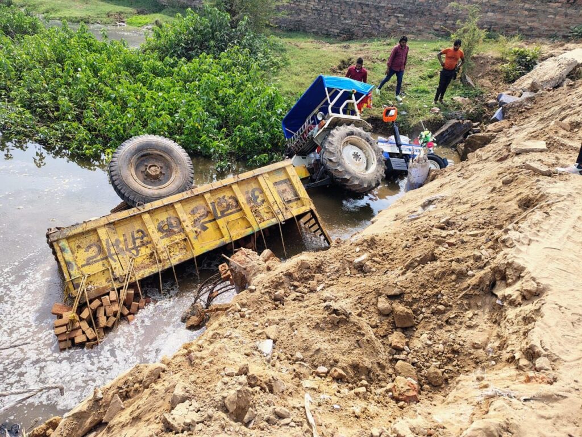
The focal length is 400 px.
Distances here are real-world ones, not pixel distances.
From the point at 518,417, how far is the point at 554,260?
5.95 ft

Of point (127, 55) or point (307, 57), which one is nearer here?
point (127, 55)

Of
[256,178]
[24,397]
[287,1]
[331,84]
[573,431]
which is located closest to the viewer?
[573,431]

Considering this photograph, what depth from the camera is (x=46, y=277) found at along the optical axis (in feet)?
19.6

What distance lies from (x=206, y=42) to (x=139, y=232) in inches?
465

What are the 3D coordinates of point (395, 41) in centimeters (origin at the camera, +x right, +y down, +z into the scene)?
(460, -777, 1767)

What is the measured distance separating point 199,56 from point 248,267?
10795mm

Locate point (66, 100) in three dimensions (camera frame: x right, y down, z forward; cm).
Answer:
(-563, -295, 1011)

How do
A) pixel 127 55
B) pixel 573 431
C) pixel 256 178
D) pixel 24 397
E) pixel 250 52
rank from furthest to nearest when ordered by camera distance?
1. pixel 250 52
2. pixel 127 55
3. pixel 256 178
4. pixel 24 397
5. pixel 573 431

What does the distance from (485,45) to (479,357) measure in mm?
14112

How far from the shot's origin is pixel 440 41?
56.1 feet

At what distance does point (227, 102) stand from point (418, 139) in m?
5.01

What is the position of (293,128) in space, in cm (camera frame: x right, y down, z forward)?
(7, -230, 1035)

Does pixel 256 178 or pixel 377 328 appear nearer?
pixel 377 328

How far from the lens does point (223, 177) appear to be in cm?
923

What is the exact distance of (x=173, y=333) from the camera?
5254mm

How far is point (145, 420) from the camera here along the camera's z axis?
9.55 feet

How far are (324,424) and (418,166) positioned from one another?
640cm

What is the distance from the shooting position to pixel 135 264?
567cm

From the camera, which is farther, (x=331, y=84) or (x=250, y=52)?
(x=250, y=52)

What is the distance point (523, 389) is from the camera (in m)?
2.61

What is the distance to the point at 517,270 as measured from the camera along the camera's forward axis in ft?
11.7

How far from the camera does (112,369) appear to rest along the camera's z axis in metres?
4.75
